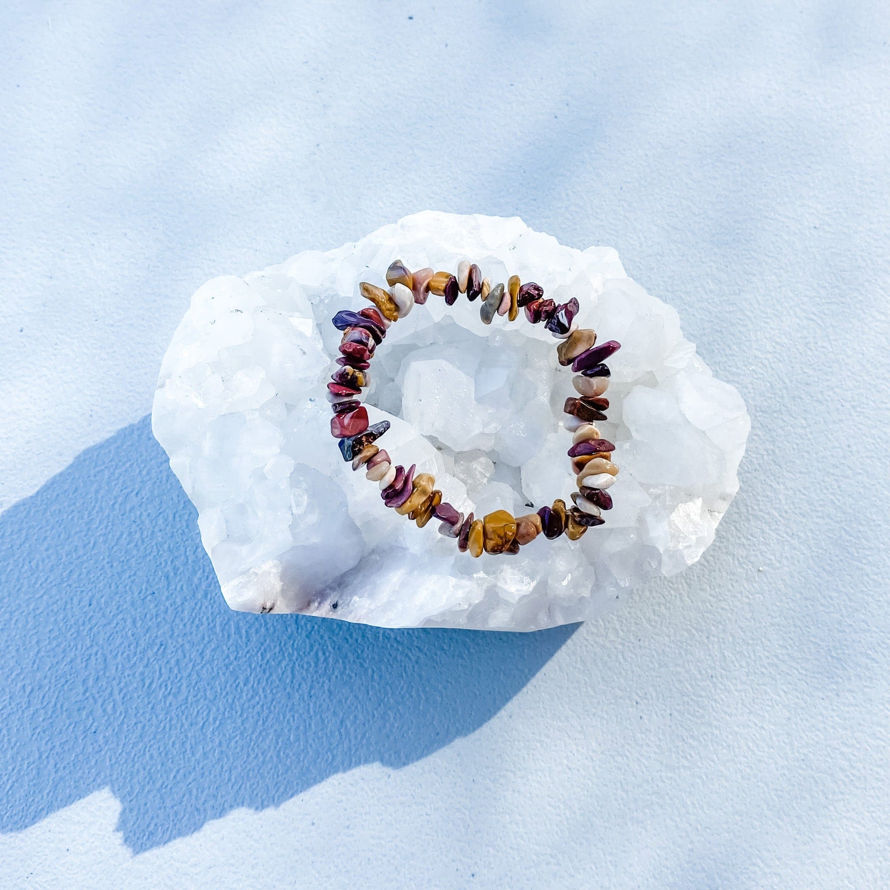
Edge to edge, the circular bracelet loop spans 2.9 in.
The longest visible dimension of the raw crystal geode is 5.3 in.
